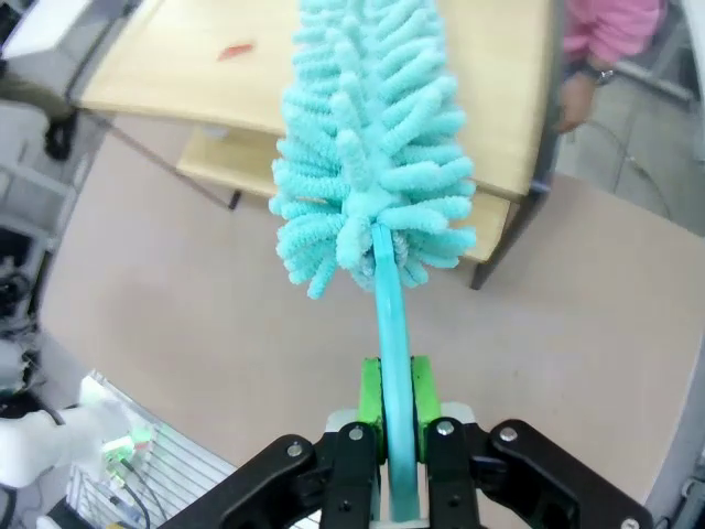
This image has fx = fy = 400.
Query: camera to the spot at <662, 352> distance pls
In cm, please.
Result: 43
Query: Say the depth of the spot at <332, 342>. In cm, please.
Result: 54
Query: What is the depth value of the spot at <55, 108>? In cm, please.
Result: 195
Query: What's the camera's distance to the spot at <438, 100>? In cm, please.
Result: 14
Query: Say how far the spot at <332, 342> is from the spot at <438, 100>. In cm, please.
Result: 43
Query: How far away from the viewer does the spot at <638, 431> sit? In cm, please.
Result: 42
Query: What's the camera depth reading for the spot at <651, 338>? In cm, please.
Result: 43
